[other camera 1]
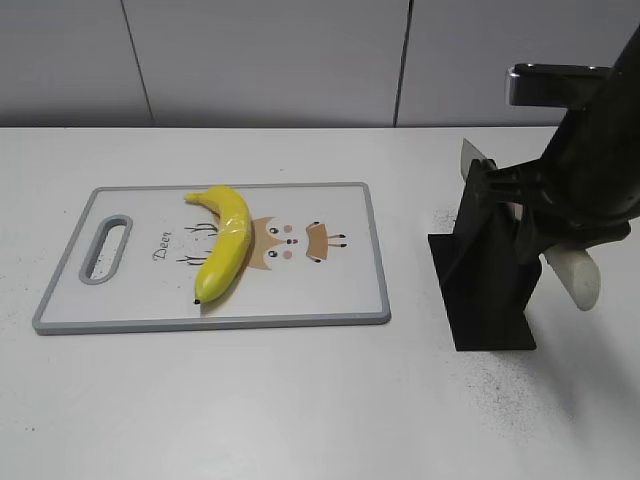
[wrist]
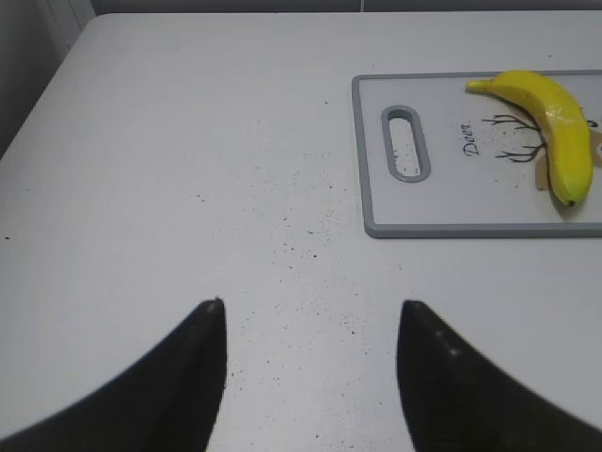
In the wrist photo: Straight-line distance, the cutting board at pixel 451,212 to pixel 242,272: 7.5 inches.
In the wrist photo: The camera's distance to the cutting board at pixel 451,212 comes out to 16.1 inches.
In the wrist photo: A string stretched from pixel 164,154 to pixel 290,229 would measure 6.4 inches.
